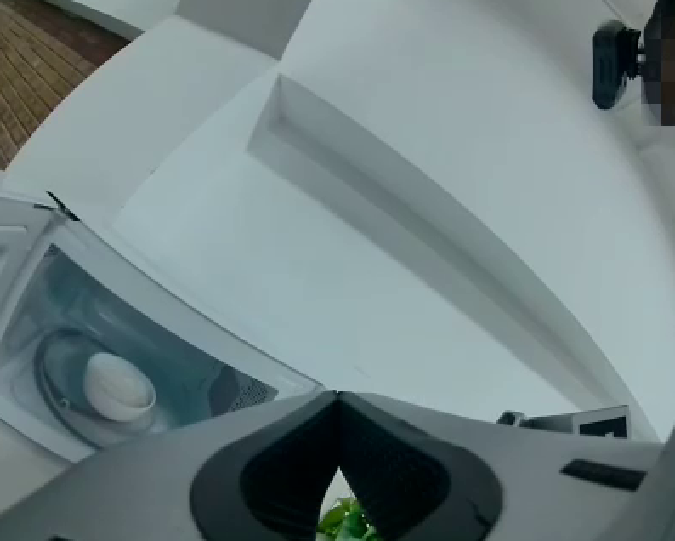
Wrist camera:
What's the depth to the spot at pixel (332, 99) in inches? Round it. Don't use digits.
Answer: twenty inches
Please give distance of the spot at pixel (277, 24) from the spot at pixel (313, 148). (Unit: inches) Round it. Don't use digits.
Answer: twelve inches
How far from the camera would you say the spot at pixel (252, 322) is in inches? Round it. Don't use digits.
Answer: twenty-two inches
